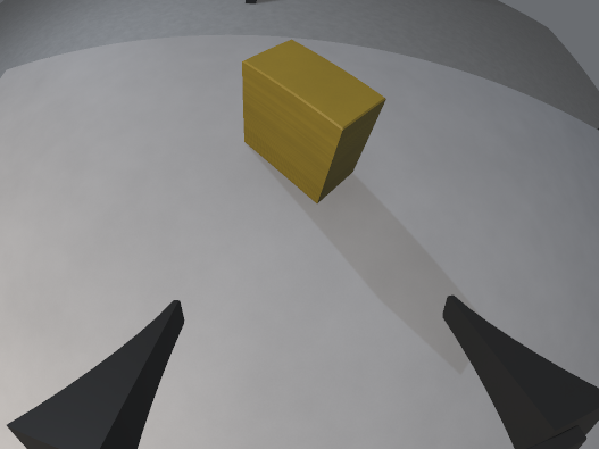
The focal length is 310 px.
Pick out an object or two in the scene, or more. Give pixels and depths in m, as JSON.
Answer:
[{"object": "box", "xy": [307, 116], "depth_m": 0.149}]

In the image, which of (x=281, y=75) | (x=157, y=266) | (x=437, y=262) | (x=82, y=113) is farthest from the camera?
(x=82, y=113)

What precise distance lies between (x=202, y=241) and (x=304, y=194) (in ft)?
0.237

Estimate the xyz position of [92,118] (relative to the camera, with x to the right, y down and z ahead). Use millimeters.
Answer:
(-178, -93, 216)

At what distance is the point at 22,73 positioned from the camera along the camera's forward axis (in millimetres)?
242

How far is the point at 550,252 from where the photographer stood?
21.4 centimetres

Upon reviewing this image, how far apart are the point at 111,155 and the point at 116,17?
2618 millimetres

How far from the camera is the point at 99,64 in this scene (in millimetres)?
249

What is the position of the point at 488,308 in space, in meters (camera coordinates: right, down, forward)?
(0.133, 0.058, 0.185)

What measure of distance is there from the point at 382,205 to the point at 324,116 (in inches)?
3.56

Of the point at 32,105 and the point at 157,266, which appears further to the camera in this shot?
the point at 32,105

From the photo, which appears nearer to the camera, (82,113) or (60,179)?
(60,179)

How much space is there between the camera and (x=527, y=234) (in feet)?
0.714

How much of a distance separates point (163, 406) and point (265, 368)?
0.063 metres

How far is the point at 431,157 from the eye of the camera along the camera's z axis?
0.235 meters

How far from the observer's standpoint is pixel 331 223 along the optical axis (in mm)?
198

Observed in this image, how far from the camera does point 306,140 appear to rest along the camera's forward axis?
163mm

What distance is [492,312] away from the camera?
0.604ft
